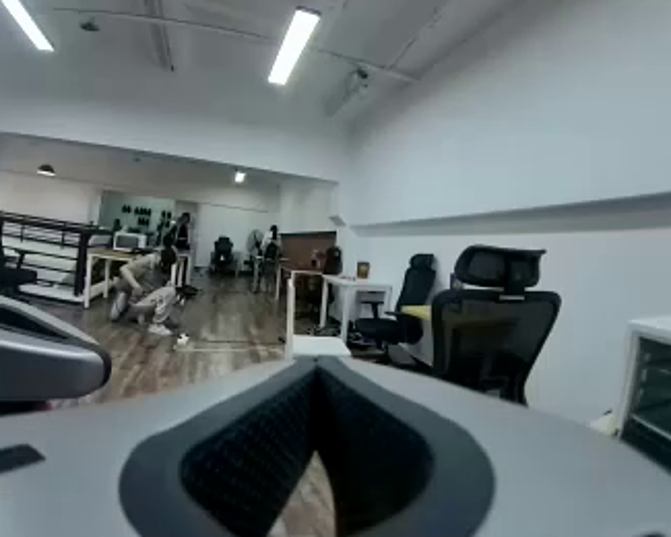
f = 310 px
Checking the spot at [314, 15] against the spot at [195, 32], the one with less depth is the spot at [314, 15].
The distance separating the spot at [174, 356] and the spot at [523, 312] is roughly 2.61 metres.
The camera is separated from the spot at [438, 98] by 2.58 metres.
